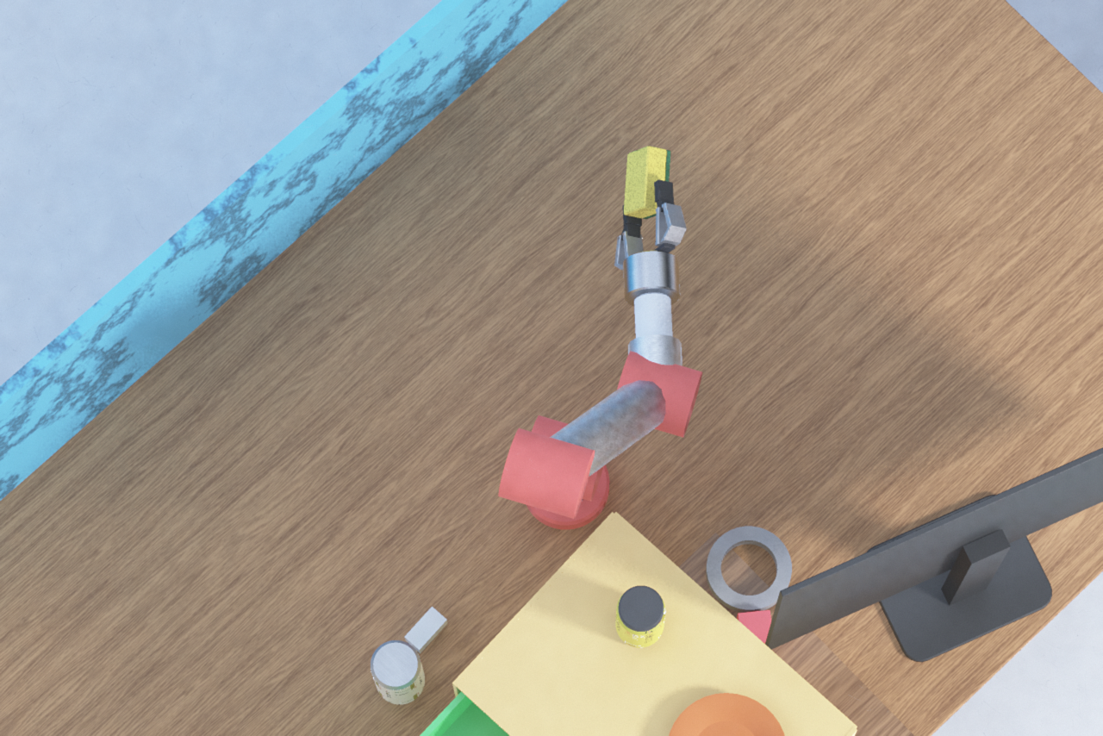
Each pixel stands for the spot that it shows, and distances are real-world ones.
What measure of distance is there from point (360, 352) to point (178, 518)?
1.107 feet

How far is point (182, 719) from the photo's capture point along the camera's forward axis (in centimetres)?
443.5

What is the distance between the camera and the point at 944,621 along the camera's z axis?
444.9 cm

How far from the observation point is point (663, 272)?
14.291 feet

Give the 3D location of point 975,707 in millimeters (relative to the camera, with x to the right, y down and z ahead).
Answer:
(653, 523, 5119)

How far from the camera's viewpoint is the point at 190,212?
534.4 cm

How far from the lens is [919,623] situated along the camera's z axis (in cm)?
444.9

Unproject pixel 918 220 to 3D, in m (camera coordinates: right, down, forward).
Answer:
(0.509, -0.205, 4.610)

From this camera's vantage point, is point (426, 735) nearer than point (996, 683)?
Yes

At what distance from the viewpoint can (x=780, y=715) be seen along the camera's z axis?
4.182m

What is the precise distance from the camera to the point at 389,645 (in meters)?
4.335

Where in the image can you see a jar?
[640, 616]

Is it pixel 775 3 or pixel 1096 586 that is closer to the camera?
pixel 775 3

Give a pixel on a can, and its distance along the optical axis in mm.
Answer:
(397, 672), 4325 mm

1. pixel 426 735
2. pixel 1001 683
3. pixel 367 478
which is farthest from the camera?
pixel 1001 683

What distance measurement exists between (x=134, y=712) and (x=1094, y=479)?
1308 millimetres

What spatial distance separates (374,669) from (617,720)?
34.9 centimetres

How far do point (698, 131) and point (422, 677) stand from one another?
2.854 ft

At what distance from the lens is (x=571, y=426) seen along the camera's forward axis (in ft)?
13.695
